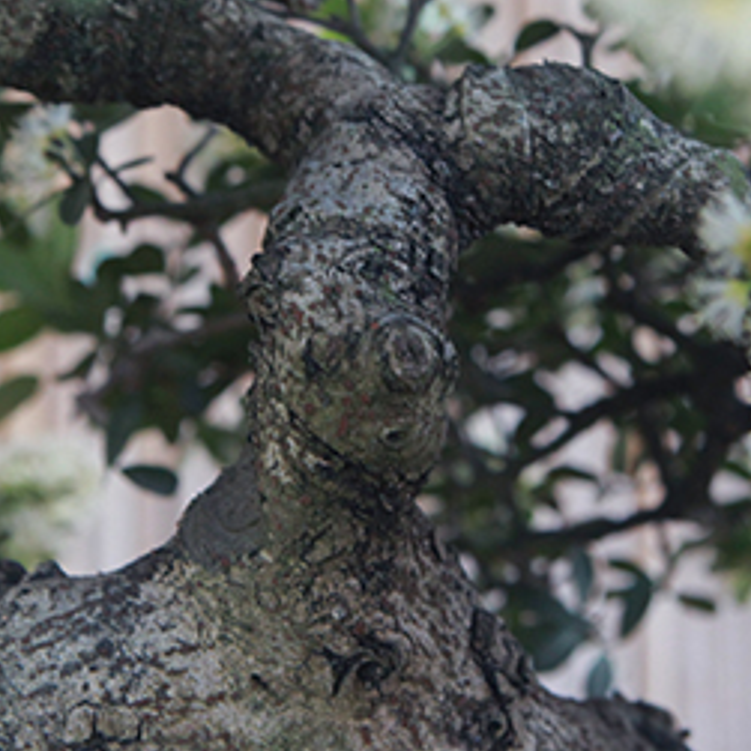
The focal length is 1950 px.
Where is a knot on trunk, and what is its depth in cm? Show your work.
Position in the image: (378, 393)
Endpoints: (357, 327), (411, 480)
Apparent span = √((411 − 357)² + (480 − 327)²) = 162 px
Physical span ≈ 2.3 cm
Depth = focal length × physical span ÷ apparent span = 1950 × 2.3 ÷ 162 = 27.7 cm
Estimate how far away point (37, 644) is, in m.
0.324
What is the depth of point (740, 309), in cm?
26.4
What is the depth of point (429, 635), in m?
0.318
